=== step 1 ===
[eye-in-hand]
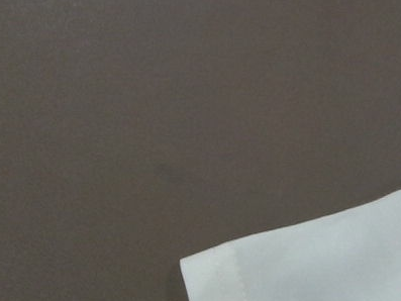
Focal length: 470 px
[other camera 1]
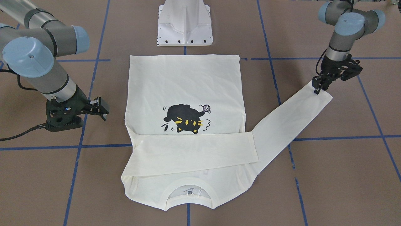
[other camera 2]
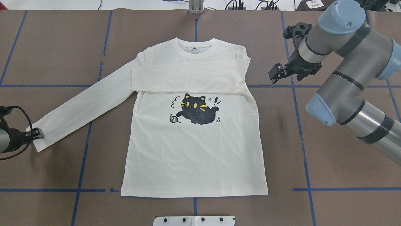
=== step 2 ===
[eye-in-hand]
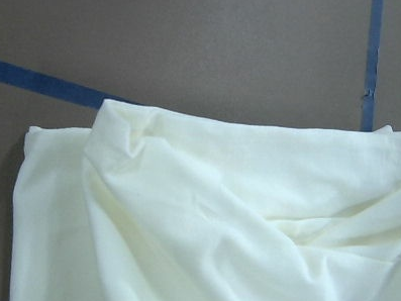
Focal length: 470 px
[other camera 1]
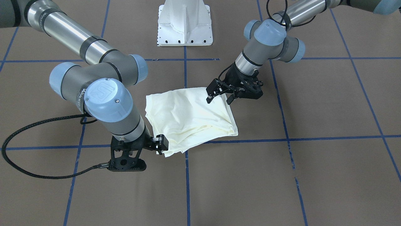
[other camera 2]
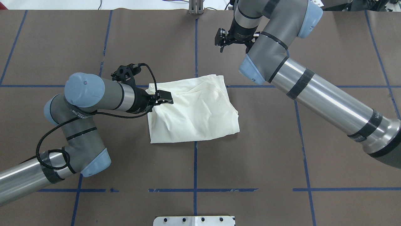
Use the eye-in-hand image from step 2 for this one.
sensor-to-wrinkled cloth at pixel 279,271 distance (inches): 9.5
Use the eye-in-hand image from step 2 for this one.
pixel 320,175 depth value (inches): 10.5
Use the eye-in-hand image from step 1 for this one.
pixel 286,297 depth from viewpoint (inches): 6.3
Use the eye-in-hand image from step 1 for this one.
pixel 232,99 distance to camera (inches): 7.2
